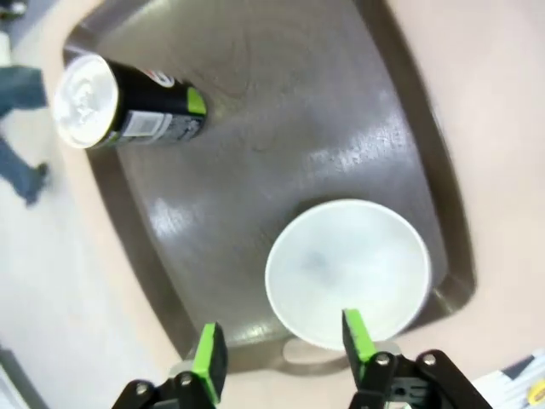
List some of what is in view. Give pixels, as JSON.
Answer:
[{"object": "bowl", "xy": [347, 268]}]

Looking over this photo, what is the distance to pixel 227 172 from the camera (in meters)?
0.235

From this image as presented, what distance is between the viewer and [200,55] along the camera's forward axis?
21.7cm

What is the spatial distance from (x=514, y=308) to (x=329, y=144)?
27.3 cm

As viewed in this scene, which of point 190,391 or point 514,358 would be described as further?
point 514,358

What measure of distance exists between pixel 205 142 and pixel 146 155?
0.178 ft

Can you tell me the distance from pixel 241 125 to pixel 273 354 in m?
0.208

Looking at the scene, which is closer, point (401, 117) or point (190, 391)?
point (190, 391)

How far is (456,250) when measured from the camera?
9.25 inches

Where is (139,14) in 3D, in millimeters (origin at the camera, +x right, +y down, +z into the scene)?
(-108, -167, 211)

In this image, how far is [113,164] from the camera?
0.255 m

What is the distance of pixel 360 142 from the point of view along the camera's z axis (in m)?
0.221

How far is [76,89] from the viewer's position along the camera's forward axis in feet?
0.415

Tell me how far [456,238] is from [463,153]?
0.073 m

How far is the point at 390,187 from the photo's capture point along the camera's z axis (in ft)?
0.748

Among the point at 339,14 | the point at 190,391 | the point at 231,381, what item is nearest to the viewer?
the point at 190,391

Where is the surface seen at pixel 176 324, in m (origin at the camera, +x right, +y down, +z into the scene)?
(-0.086, 0.110, 0.278)

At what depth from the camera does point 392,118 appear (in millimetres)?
215
